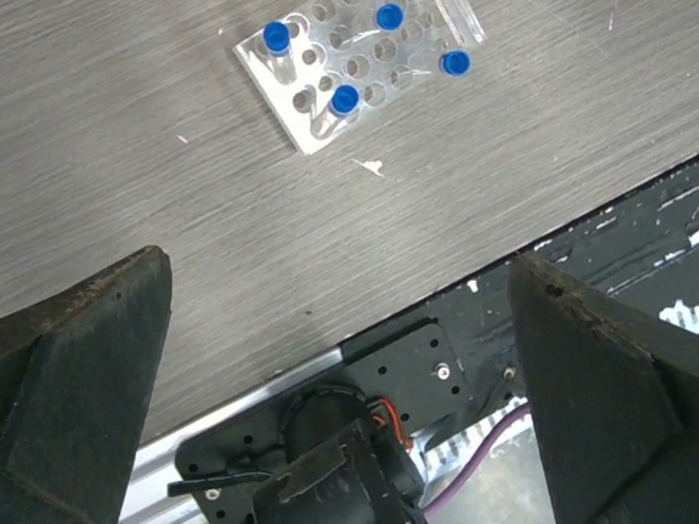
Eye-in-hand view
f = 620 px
Image question: is the blue cap at (x=387, y=15) up or down from the small blue-capped tube at (x=337, y=112)?
(A) down
(B) up
=> B
Which sideways move, left or right, gets the gripper away from the blue cap at (x=387, y=15)?
(A) left
(B) right
=> A
Would a 50 centimeters forward shift leave the gripper's fingertips beyond the blue cap at (x=387, y=15)?
(A) Yes
(B) No
=> A
